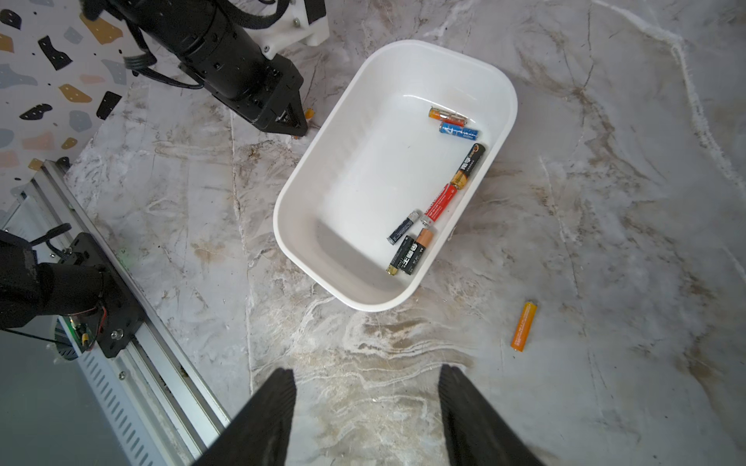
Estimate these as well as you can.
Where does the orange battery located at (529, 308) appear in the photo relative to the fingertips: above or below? In the photo, the orange battery located at (529, 308) is above the fingertips.
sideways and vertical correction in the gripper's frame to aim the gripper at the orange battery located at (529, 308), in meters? The in-plane displacement from the gripper axis to the orange battery located at (529, 308) amounts to 0.148 meters right and 0.079 meters down.
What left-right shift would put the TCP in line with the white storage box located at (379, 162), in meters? The horizontal offset in the image from the tool tip to the white storage box located at (379, 162) is 0.012 meters right.
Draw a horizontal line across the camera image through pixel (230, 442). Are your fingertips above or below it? In the camera image, the fingertips are above pixel (230, 442).
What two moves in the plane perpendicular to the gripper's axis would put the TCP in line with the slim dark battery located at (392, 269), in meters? In the end effector's frame, pointing the fingers straight at the slim dark battery located at (392, 269) calls for a shift of 0.024 meters right and 0.071 meters down.
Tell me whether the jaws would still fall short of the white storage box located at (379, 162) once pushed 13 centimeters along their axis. Yep
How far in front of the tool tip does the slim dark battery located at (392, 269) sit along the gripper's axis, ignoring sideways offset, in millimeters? In the gripper's forward direction, the gap from the tips to the slim dark battery located at (392, 269) measures 172 millimeters.
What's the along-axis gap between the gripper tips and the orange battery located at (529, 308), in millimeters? In the gripper's forward direction, the gap from the tips to the orange battery located at (529, 308) measures 125 millimeters.
